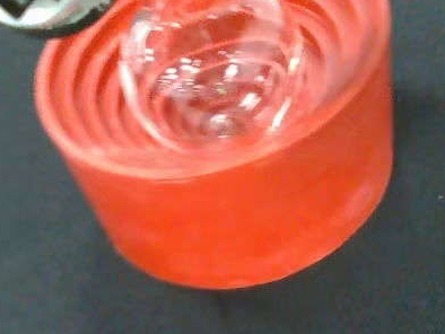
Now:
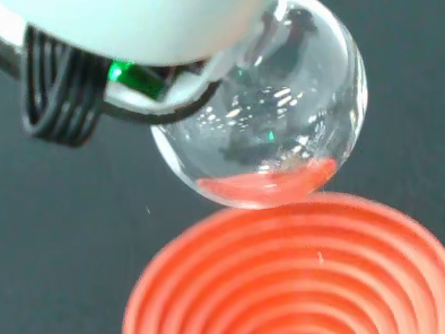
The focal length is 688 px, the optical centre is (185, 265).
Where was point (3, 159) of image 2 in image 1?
out of view
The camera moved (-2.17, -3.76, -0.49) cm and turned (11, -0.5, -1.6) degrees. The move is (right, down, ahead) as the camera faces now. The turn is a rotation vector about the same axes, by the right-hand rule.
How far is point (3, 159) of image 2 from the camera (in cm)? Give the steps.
In image 1: out of view, so can't triangulate
Depth by eye ≈ 39.0 cm
